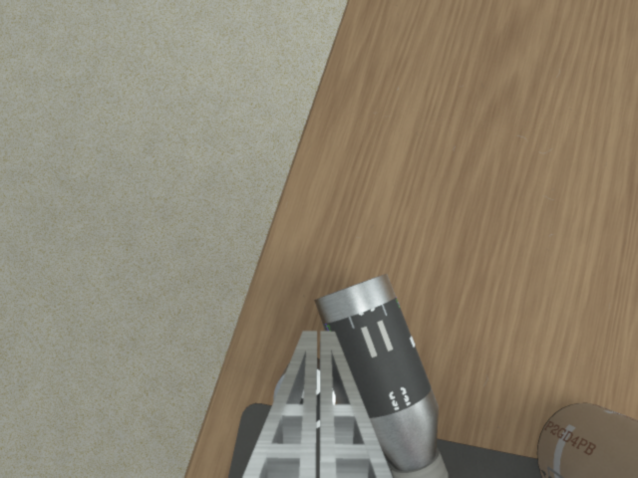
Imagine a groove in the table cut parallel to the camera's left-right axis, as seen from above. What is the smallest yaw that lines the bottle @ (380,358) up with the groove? 70°.
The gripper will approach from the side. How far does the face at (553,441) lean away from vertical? 0°.
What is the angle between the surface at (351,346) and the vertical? 57°.
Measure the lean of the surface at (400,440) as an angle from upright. 62°.
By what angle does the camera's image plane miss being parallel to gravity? 81°.
